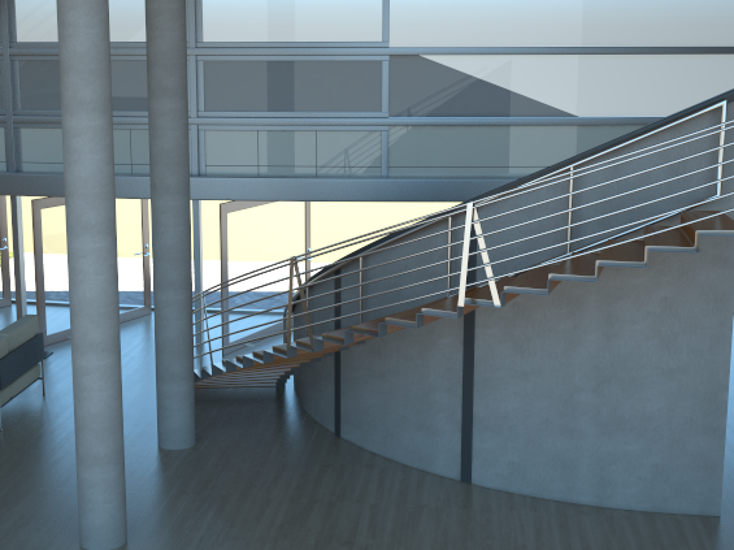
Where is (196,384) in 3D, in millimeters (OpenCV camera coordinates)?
(-1886, 1208, 12710)

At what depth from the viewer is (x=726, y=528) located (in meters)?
9.72

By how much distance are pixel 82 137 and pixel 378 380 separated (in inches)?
159

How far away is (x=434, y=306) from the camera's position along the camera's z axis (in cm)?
925

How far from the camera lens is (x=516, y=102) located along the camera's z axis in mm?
14647

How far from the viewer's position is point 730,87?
14.8 meters

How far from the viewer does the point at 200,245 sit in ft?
49.5

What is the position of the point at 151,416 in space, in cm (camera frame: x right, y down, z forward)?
(-233, 153, 1239)

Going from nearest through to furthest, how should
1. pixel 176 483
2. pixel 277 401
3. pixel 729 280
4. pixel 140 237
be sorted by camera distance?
pixel 729 280 → pixel 176 483 → pixel 277 401 → pixel 140 237

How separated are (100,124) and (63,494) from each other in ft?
11.9

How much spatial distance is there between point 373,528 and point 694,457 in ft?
9.12

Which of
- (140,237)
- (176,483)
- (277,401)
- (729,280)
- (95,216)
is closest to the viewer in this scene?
(95,216)

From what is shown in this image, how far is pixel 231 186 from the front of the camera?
1461 cm

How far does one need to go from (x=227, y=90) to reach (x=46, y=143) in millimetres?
2593

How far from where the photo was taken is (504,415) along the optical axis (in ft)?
33.8

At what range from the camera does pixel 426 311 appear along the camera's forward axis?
916 centimetres

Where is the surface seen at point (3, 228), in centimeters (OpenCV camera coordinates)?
(-550, -71, 1721)

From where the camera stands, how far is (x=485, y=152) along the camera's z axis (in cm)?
1476

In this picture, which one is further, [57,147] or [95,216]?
[57,147]

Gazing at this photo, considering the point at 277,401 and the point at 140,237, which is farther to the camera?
the point at 140,237

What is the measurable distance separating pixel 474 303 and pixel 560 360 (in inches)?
58.7

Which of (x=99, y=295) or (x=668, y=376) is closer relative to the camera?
(x=99, y=295)

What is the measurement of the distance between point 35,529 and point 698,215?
592 centimetres
